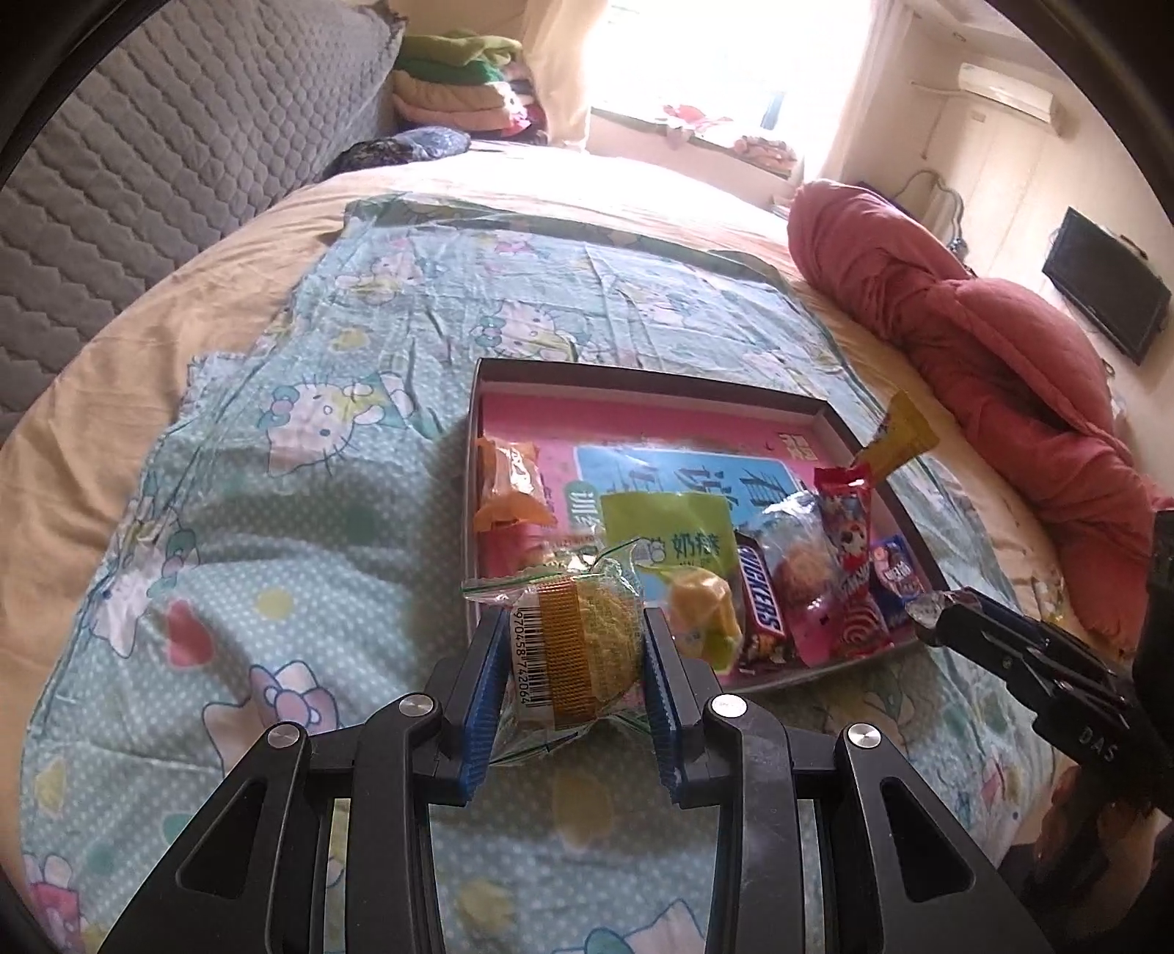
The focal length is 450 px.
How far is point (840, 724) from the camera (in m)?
0.19
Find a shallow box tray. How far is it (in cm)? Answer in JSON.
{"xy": [646, 382], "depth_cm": 32.1}
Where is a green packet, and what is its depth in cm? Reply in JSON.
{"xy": [676, 536], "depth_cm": 21.0}
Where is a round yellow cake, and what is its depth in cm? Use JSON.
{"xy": [580, 646], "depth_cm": 10.1}
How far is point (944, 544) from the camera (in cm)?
32.9
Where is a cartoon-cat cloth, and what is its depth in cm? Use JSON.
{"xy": [294, 456], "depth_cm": 21.9}
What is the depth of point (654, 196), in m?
0.94
